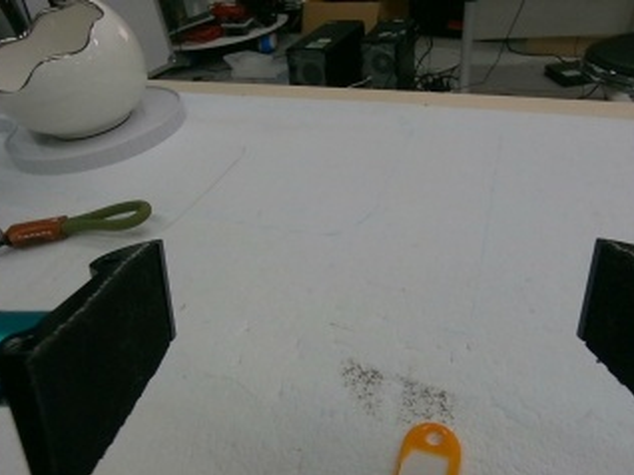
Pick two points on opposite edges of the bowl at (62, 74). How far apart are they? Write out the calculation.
True size: about 12.1 cm
Edge pixels: (12, 116), (130, 31)
Apparent size = sqrt((130 - 12)^2 + (116 - 31)^2) = 145 px
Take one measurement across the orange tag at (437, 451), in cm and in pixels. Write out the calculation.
True size: about 2.1 cm
Edge pixels: (401, 451), (459, 451)
Apparent size = 459 - 401 = 58 px
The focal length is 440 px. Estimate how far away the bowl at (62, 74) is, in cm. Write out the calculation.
Distance from the camera = focal length * true size / apparent size = 440 * 12.1 / 145 = 36.7 cm
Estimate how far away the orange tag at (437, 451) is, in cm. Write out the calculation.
Distance from the camera = focal length * true size / apparent size = 440 * 2.1 / 58 = 15.9 cm
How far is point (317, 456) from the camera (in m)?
0.168
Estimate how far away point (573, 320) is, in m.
0.203
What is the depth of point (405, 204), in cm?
28.7
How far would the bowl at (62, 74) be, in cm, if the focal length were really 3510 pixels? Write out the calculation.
Distance from the camera = focal length * true size / apparent size = 3510 * 12.1 / 145 = 292.9 cm
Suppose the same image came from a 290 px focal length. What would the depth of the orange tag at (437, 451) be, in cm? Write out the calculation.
Distance from the camera = focal length * true size / apparent size = 290 * 2.1 / 58 = 10.5 cm
